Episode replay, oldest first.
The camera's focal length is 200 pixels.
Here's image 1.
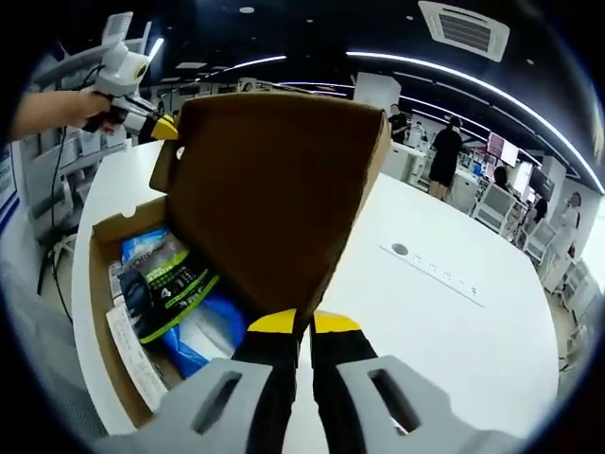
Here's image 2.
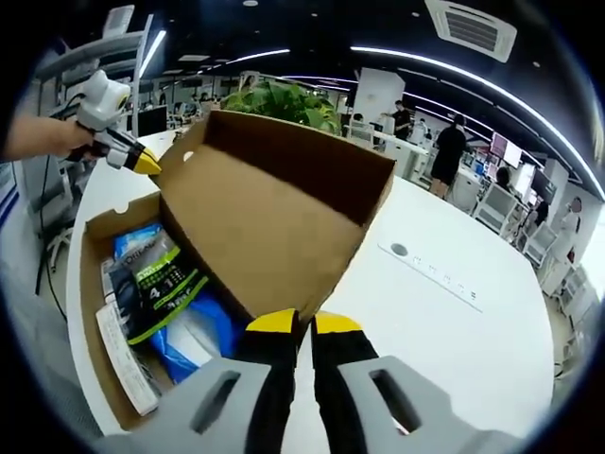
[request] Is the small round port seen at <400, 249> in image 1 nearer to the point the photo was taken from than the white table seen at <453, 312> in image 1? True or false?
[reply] false
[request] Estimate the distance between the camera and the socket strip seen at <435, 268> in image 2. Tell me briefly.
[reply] 35.0 cm, roughly.
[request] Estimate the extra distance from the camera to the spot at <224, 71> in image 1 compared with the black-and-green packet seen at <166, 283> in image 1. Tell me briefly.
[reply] 455.6 cm farther.
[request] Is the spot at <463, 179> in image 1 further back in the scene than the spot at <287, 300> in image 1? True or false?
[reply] true
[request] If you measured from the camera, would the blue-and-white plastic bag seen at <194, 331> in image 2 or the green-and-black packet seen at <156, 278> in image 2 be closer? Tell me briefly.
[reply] Going with the blue-and-white plastic bag.
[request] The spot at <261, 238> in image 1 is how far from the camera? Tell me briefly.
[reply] 15.1 cm from the camera.
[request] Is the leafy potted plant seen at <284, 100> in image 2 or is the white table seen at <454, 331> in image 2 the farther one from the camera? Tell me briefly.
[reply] Probably the leafy potted plant.
